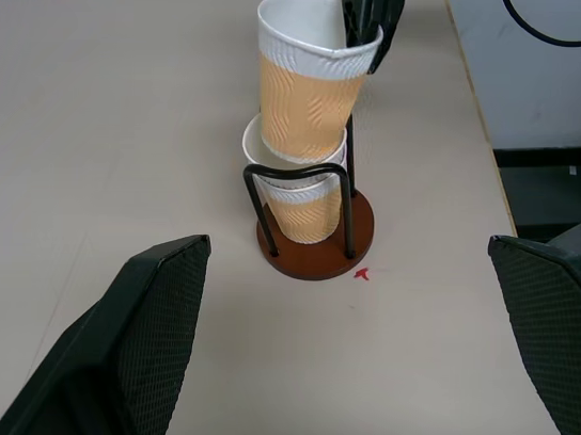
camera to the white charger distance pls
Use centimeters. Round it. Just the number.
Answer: can't see any white charger
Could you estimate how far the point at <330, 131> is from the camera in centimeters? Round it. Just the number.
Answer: 25
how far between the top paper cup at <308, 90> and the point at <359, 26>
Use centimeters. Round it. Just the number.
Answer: 5
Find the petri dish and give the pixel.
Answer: not in this picture
